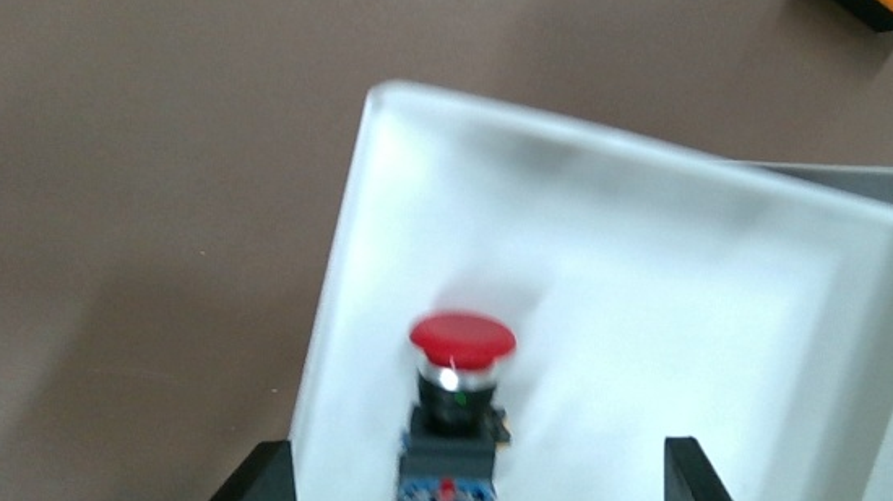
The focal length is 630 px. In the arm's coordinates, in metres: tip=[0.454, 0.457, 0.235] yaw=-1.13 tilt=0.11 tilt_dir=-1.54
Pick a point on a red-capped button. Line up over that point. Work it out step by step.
Red-capped button: pixel (457, 339)
Where the gripper would land: (468, 342)
Error right in the image ≈ -0.005 m
Error up in the image ≈ 0.001 m
Image right, in the arm's axes = (cos(yaw), sin(yaw)) = (cos(-1.13), sin(-1.13)) = (0.427, -0.904)
Image up, in the arm's axes = (-sin(yaw), cos(yaw)) = (0.904, 0.427)
Move = error right × image right + error up × image up = -0.005 × (0.427, -0.904) + 0.001 × (0.904, 0.427) = (-0.001, 0.005) m
New position = tip + move = (0.454, 0.457) + (-0.001, 0.005) = (0.453, 0.462) m
Length of the move = √((-0.001)² + 0.005²) = 0.005 m
Lined up before moving (within 0.02 m)? 0.005 < 0.02, so yes
